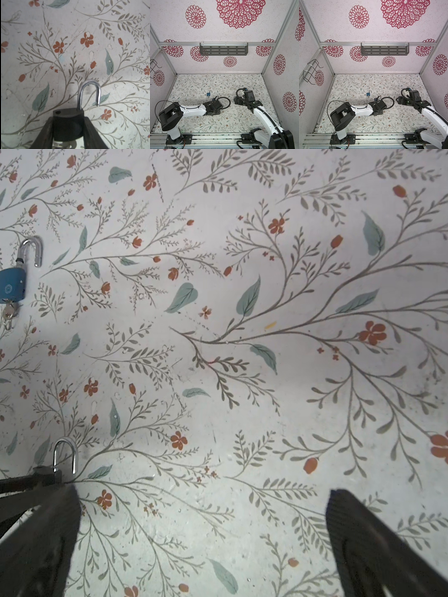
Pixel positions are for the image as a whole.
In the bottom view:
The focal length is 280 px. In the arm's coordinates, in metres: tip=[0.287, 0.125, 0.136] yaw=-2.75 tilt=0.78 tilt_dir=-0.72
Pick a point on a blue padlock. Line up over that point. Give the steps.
Blue padlock: pixel (10, 285)
Where the gripper would land: (269, 454)
Offset right in the image ≈ -0.284 m
Offset up in the image ≈ 0.163 m
Image right, in the arm's axes = (cos(yaw), sin(yaw)) = (cos(-2.75), sin(-2.75)) = (-0.924, -0.382)
Image up, in the arm's axes = (-sin(yaw), cos(yaw)) = (0.382, -0.924)
Move = offset right × image right + offset up × image up = -0.284 × (-0.924, -0.382) + 0.163 × (0.382, -0.924) = (0.325, -0.042) m
Goal = tip + move = (0.287, 0.125) + (0.325, -0.042) = (0.612, 0.083) m
Distance to move = √(0.325² + (-0.042)²) = 0.328 m
Lined up before moving (within 0.02 m)? 0.328 ≥ 0.02, so no
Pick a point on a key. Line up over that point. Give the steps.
Key: pixel (8, 315)
Where the gripper would land: (269, 454)
Offset right in the image ≈ -0.301 m
Offset up in the image ≈ 0.134 m
Image right, in the arm's axes = (cos(yaw), sin(yaw)) = (cos(-2.75), sin(-2.75)) = (-0.924, -0.382)
Image up, in the arm's axes = (-sin(yaw), cos(yaw)) = (0.382, -0.924)
Move = offset right × image right + offset up × image up = -0.301 × (-0.924, -0.382) + 0.134 × (0.382, -0.924) = (0.329, -0.009) m
Goal = tip + move = (0.287, 0.125) + (0.329, -0.009) = (0.616, 0.116) m
Distance to move = √(0.329² + (-0.009)²) = 0.329 m
Lined up before moving (within 0.02 m)? 0.329 ≥ 0.02, so no
